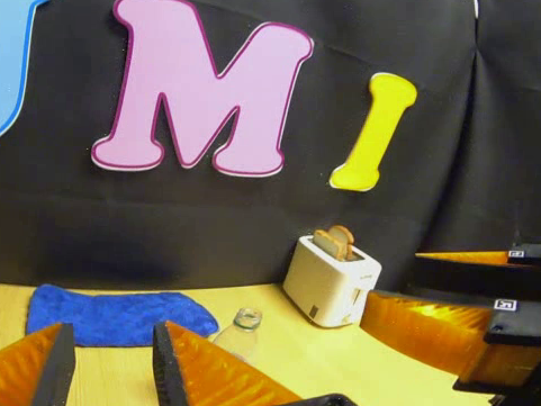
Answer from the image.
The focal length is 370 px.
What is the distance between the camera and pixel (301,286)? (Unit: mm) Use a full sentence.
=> Along the camera's viewing axis, pixel (301,286) is 815 millimetres out.
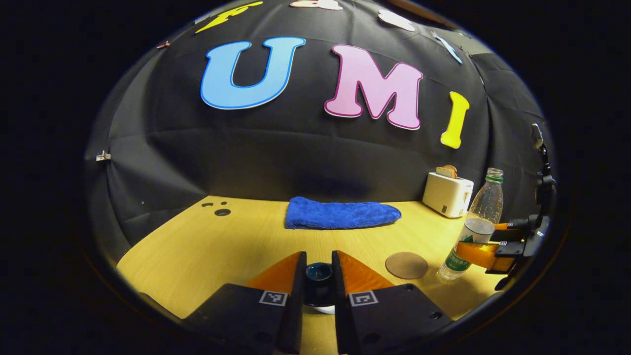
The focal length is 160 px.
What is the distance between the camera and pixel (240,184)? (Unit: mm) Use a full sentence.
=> Along the camera's viewing axis, pixel (240,184) is 503 millimetres out.
